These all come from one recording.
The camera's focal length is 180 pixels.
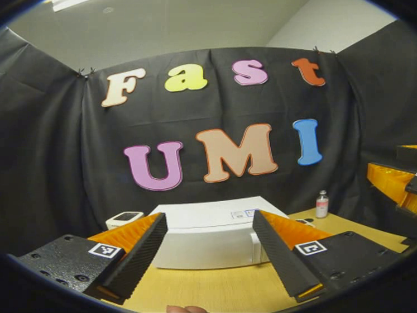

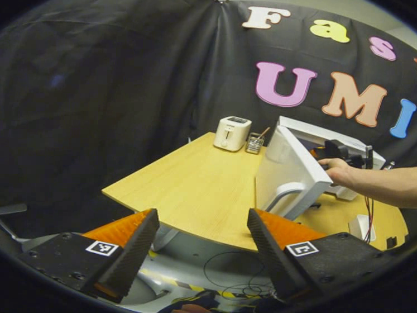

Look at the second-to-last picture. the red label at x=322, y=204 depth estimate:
65 cm
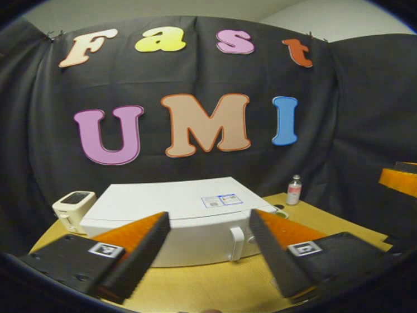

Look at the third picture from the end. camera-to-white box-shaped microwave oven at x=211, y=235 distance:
41 cm
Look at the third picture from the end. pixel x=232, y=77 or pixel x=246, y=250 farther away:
pixel x=232, y=77
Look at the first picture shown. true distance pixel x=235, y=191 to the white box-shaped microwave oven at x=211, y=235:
44 cm
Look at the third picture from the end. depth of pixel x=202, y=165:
82 cm
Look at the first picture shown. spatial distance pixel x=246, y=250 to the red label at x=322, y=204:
47 cm
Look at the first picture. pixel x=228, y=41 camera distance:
168 cm
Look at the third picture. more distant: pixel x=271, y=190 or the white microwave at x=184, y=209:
pixel x=271, y=190
